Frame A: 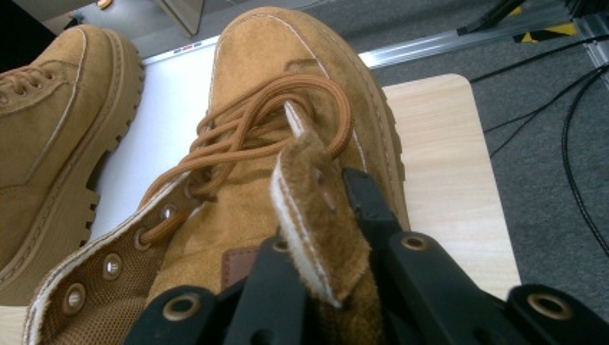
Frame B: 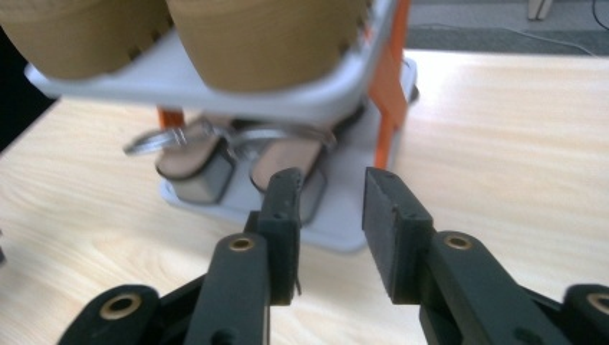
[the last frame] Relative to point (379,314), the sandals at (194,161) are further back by 1.8 in.
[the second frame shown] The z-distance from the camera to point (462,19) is 57.6 in.
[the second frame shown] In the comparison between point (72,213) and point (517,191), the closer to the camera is point (517,191).
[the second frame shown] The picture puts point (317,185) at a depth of 11.0 in.
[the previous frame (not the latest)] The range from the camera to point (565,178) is 34.3 in.
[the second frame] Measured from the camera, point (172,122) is 12.5 in away.
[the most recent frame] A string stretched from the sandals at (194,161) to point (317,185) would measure 4.4 in.
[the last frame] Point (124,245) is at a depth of 12.8 in.
